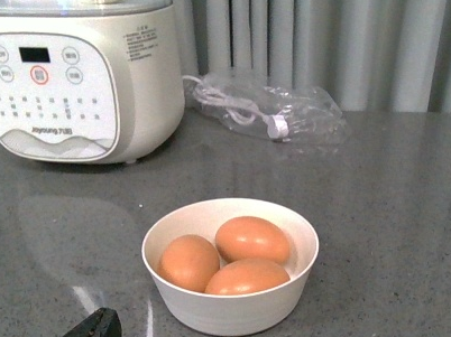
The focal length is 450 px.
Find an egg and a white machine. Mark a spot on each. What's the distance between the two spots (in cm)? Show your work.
Egg: at (249, 275), depth ≈ 27.8 cm
White machine: at (74, 53), depth ≈ 42.7 cm
Offset in the image plane ≈ 26.0 cm
Depth offset = 42.7 - 27.8 = 14.9 cm
Total distance = sqrt(offset in the image plane^2 + depth offset^2) = sqrt(26.0^2 + 14.9^2) = 30.0 cm
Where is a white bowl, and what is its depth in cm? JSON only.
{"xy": [254, 312], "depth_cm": 27.1}
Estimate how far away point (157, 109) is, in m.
0.505
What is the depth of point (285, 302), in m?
0.284
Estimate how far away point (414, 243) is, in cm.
38.9
